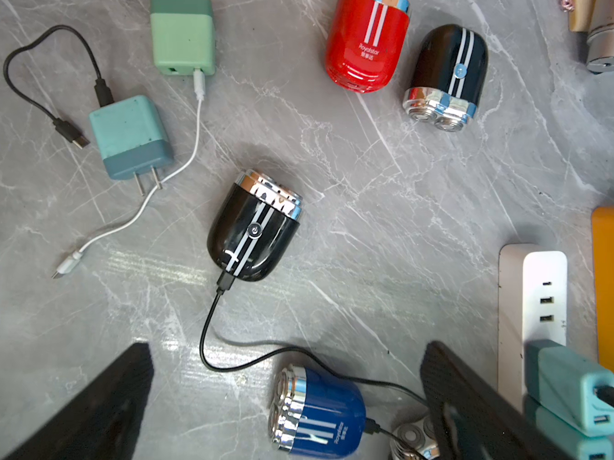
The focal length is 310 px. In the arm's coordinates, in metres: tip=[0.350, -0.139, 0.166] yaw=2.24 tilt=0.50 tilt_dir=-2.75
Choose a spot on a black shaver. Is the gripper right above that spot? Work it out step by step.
Black shaver: at (255, 225)
Where the gripper would land: (264, 264)
Error right in the picture ≈ -0.007 m
Error up in the picture ≈ 0.026 m
Picture right, in the arm's axes = (cos(yaw), sin(yaw)) = (cos(2.24), sin(2.24)) = (-0.620, 0.784)
Picture up, in the arm's axes = (-sin(yaw), cos(yaw)) = (-0.784, -0.620)
Move = error right * picture right + error up * picture up = -0.007 * (-0.620, 0.784) + 0.026 * (-0.784, -0.620) = (-0.016, -0.022) m
Goal = tip + move = (0.350, -0.139) + (-0.016, -0.022) = (0.334, -0.161) m
Length of the move = sqrt((-0.016)^2 + (-0.022)^2) = 0.027 m
Lined up (within 0.02 m)? 0.027 >= 0.02, so no
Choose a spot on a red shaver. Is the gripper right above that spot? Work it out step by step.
Red shaver: at (370, 22)
Where the gripper would land: (264, 264)
Error right in the picture ≈ 0.076 m
Error up in the picture ≈ 0.161 m
Picture right, in the arm's axes = (cos(yaw), sin(yaw)) = (cos(2.24), sin(2.24)) = (-0.620, 0.784)
Picture up, in the arm's axes = (-sin(yaw), cos(yaw)) = (-0.784, -0.620)
Move = error right * picture right + error up * picture up = 0.076 * (-0.620, 0.784) + 0.161 * (-0.784, -0.620) = (-0.173, -0.040) m
Goal = tip + move = (0.350, -0.139) + (-0.173, -0.040) = (0.177, -0.179) m
Length of the move = sqrt((-0.173)^2 + (-0.040)^2) = 0.178 m
Lined up (within 0.02 m)? 0.178 >= 0.02, so no
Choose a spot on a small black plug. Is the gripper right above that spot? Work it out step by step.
Small black plug: at (67, 130)
Where the gripper would land: (264, 264)
Error right in the picture ≈ -0.138 m
Error up in the picture ≈ 0.088 m
Picture right, in the arm's axes = (cos(yaw), sin(yaw)) = (cos(2.24), sin(2.24)) = (-0.620, 0.784)
Picture up, in the arm's axes = (-sin(yaw), cos(yaw)) = (-0.784, -0.620)
Move = error right * picture right + error up * picture up = -0.138 * (-0.620, 0.784) + 0.088 * (-0.784, -0.620) = (0.017, -0.163) m
Goal = tip + move = (0.350, -0.139) + (0.017, -0.163) = (0.367, -0.302) m
Length of the move = sqrt(0.017^2 + (-0.163)^2) = 0.164 m
Lined up (within 0.02 m)? 0.164 >= 0.02, so no
